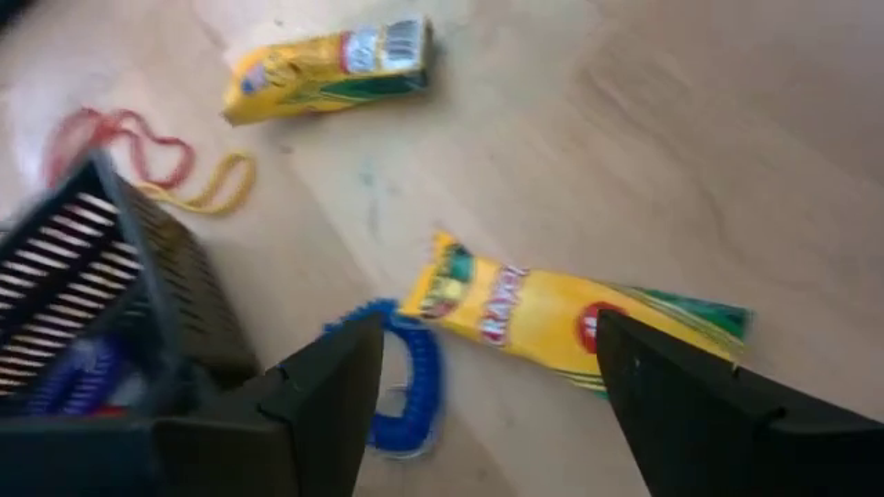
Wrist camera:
Measured sideways from the fingers, the position of the yellow pack located at [573, 325] is 2.4 centimeters to the right.
My fingers reach the blue coil located at [415, 384] once I move 2.0 centimeters to the left, 3.9 centimeters down and 2.8 centimeters forward.
The fingertips would come level with the yellow pack located at [573, 325] after a forward move of 1.0 centimeters.
